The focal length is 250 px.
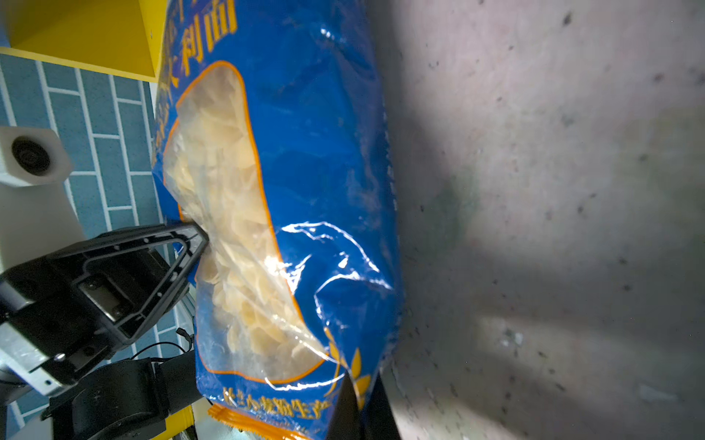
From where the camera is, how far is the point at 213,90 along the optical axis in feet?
0.318

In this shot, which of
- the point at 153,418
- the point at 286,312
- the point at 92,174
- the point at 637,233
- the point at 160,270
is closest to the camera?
the point at 637,233

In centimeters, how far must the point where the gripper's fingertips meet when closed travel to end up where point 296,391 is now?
2.7

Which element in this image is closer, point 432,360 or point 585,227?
point 585,227

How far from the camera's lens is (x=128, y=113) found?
0.478 meters

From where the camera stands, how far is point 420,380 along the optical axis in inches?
4.48

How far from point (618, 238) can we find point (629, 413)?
45 millimetres

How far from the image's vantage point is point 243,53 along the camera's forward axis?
3.32 inches

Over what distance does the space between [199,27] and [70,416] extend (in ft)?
1.187

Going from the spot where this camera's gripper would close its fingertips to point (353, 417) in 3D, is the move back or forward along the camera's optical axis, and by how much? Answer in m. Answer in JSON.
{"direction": "back", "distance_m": 0.028}

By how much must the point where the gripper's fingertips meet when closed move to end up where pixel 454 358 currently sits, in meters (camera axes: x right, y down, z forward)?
(0.040, -0.002, 0.006)

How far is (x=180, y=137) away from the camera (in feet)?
0.393

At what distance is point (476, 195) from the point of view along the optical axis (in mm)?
85

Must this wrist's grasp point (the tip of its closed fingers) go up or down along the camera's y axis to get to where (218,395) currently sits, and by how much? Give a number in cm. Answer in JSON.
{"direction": "down", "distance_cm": 3.6}

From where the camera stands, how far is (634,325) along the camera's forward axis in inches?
2.49

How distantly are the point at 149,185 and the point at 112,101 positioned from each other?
0.488ft

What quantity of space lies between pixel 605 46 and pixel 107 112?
67.7 centimetres

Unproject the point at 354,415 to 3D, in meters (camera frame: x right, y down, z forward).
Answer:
(-0.001, 0.047, 0.067)

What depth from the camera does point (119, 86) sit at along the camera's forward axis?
0.464 meters

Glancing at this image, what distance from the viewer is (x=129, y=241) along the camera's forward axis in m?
0.144

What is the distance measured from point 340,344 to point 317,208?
1.54 inches

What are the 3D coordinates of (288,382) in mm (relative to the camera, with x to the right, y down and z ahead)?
(-29, 59, 103)

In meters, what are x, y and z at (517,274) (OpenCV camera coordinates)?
(0.051, 0.013, 0.080)

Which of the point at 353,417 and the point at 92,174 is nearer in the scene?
the point at 353,417

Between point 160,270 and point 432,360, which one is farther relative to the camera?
point 160,270

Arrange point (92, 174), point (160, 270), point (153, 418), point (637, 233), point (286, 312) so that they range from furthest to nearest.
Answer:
point (92, 174) > point (153, 418) > point (160, 270) > point (286, 312) > point (637, 233)

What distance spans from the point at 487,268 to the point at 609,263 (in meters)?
0.030
